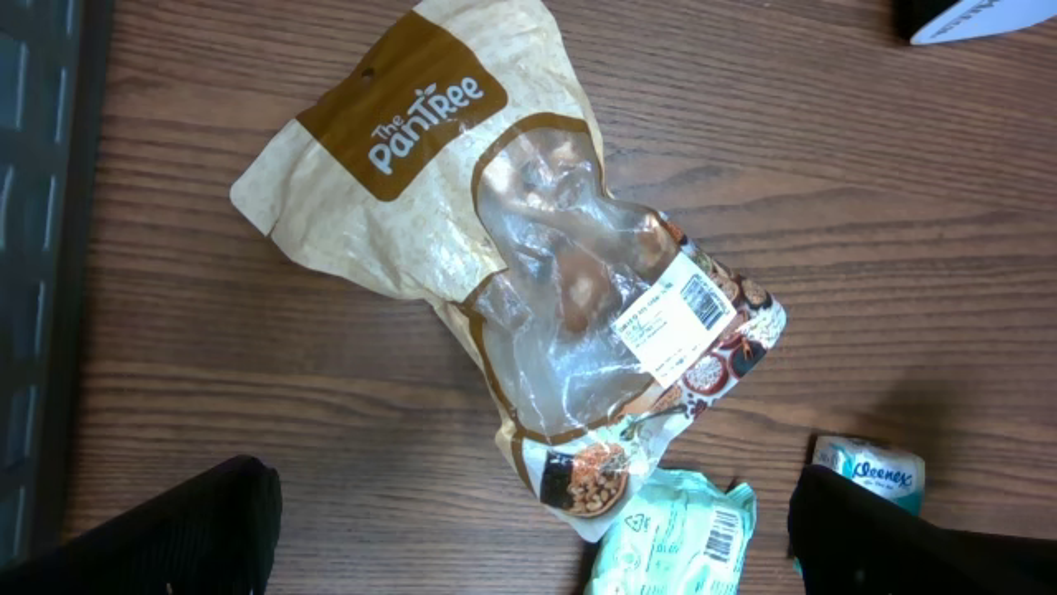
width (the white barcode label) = 4.8 centimeters
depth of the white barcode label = 23.2 centimeters
